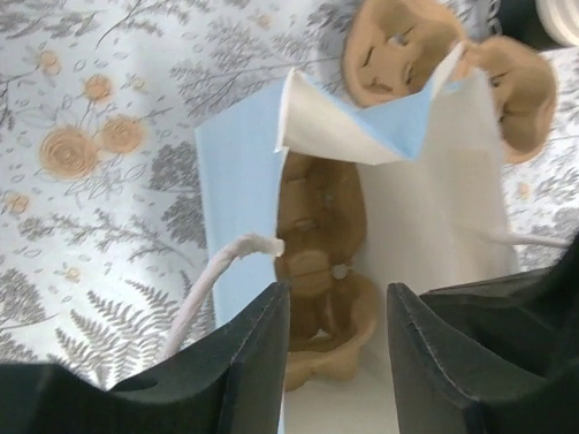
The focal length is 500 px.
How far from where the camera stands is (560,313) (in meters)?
0.13

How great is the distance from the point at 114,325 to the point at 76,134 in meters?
0.16

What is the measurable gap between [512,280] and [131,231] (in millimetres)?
325

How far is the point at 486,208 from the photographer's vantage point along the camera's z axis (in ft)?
0.71

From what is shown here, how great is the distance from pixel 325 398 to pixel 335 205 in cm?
15.5

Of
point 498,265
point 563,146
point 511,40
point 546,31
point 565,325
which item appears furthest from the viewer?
point 563,146

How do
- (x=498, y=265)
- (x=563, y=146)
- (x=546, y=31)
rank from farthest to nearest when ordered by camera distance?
1. (x=563, y=146)
2. (x=546, y=31)
3. (x=498, y=265)

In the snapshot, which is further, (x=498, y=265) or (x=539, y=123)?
(x=539, y=123)

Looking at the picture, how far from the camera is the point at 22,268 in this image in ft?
1.32

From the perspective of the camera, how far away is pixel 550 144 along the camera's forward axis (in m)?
0.52

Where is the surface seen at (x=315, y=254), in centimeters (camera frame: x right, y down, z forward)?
(2.3, 3.1, 40.7)

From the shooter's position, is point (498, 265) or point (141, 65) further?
point (141, 65)

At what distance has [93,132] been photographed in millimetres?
406

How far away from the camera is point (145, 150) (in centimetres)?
41.6

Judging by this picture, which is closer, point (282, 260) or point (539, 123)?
point (282, 260)

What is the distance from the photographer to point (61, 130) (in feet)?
1.31

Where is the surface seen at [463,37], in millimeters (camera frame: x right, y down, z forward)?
(153, -158, 419)

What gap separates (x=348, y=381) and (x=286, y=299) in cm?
24.1

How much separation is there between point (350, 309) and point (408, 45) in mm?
249

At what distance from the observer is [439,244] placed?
0.27 meters

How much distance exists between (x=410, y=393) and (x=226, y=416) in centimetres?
4.2

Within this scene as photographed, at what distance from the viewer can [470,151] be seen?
221mm

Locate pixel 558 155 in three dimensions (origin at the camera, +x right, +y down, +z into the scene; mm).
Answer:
(300, -68, 518)
